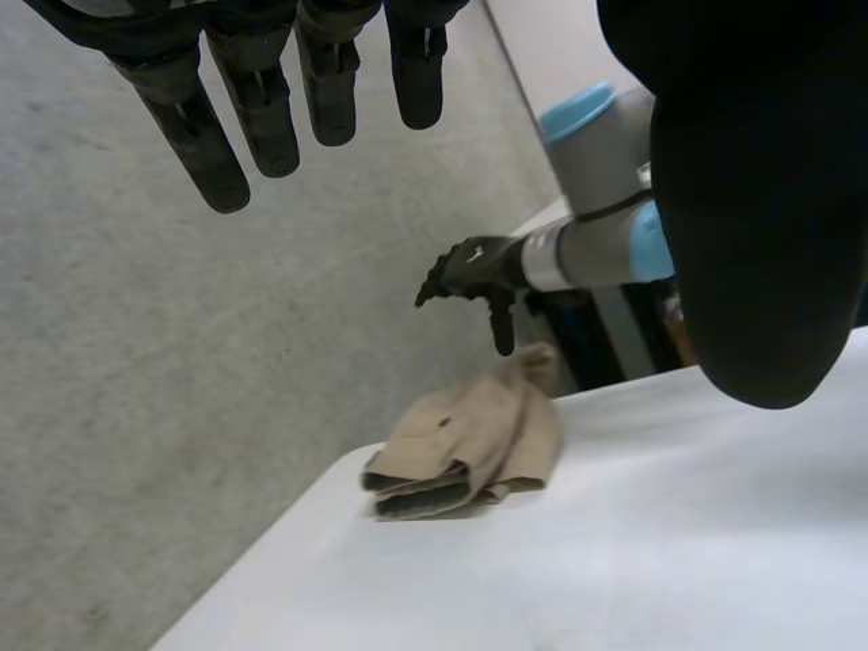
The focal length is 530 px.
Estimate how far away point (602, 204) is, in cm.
43.7
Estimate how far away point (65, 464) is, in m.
0.598
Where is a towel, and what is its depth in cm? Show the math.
Location: (480, 440)
Opposite edges: (375, 493), (553, 408)
Size in pixels = sqrt((553 - 375)**2 + (493 - 408)**2) = 197 px
Real size ~ 23.1 cm
Depth = focal length * real size / size in pixels = 530 * 23.1 / 197 = 62.1 cm
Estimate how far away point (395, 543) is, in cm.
57.5
